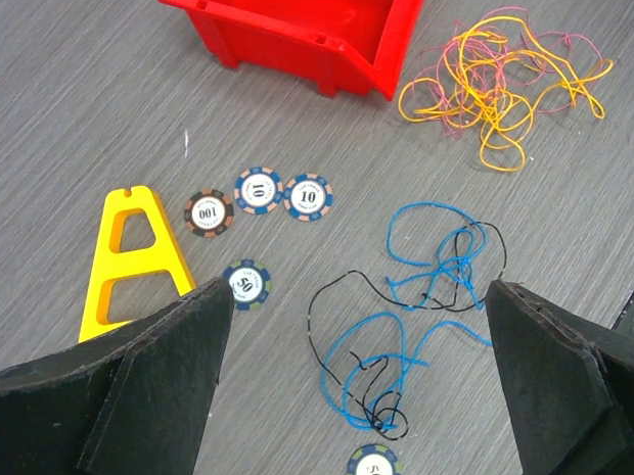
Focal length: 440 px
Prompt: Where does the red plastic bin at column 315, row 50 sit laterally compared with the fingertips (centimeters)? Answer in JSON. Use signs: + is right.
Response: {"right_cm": -3.8}

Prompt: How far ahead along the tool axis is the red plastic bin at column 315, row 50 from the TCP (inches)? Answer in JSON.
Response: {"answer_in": 8.8}

